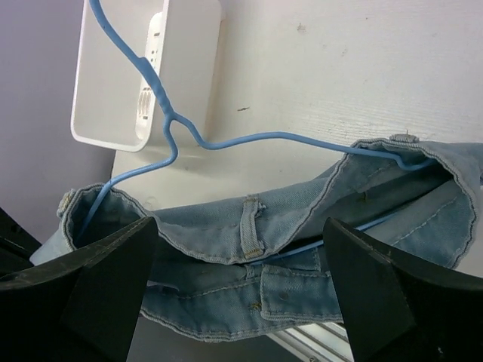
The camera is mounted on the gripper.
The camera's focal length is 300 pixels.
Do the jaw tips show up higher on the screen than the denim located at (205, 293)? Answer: yes
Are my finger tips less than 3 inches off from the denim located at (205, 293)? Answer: no
